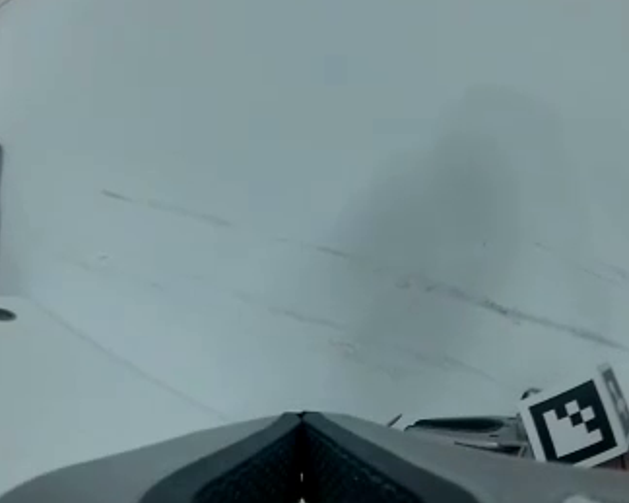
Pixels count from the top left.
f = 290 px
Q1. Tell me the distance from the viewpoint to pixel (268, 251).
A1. around 0.464 m

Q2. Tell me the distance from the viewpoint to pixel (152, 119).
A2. around 0.554 m

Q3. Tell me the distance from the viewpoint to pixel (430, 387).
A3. around 0.392 m

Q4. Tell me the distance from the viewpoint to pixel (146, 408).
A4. around 0.466 m

